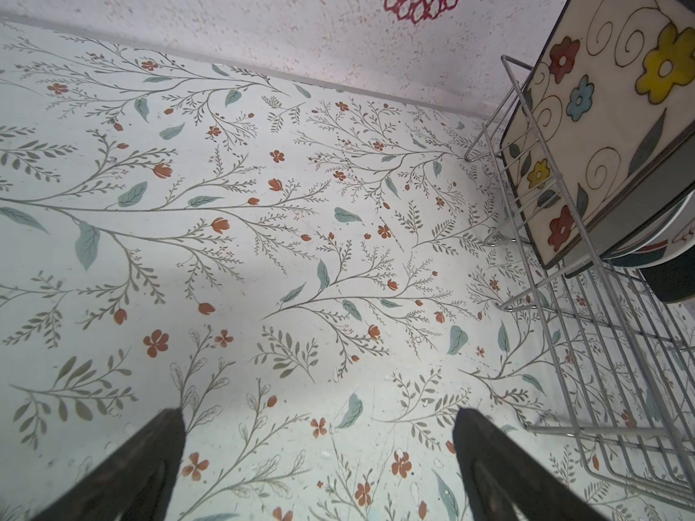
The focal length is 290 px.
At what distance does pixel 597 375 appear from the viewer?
334mm

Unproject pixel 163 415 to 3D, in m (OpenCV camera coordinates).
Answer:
(-0.051, 0.040, 0.077)

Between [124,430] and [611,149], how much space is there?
42.2 centimetres

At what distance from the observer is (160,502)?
74 mm

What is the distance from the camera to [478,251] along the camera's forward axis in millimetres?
375

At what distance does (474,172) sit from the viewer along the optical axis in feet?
1.502

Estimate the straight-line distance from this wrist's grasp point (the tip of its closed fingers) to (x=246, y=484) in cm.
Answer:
13.2

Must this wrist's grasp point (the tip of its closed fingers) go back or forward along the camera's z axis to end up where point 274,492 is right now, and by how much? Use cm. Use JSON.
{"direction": "forward", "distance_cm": 9.1}

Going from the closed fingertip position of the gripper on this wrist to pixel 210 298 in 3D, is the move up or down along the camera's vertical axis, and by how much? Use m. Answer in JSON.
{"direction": "up", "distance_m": 0.022}

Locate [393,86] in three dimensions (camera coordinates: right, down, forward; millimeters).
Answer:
(75, -276, 501)

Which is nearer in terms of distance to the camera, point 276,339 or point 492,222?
point 276,339

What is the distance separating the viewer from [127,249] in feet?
0.701

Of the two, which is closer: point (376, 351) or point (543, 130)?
point (376, 351)

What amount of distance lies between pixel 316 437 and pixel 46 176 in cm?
28.7

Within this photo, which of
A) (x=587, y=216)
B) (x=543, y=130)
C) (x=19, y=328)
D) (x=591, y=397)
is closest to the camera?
(x=19, y=328)

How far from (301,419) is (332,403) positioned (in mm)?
26

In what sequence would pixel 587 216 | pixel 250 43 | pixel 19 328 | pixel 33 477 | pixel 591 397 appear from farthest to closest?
1. pixel 250 43
2. pixel 591 397
3. pixel 587 216
4. pixel 19 328
5. pixel 33 477

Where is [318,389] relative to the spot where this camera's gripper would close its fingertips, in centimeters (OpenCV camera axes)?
(-1.4, 4.3, 13.1)

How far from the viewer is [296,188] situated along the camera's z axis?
1.011 ft

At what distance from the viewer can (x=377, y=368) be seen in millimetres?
251

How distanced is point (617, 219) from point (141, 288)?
394 mm

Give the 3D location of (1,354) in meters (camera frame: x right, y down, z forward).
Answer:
(-0.211, 0.054, 0.158)

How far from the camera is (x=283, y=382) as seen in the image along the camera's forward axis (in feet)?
0.711

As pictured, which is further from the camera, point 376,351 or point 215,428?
point 376,351

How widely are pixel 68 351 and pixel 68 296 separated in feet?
0.121

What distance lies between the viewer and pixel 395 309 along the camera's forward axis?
286 millimetres

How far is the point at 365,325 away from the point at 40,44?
0.419 meters
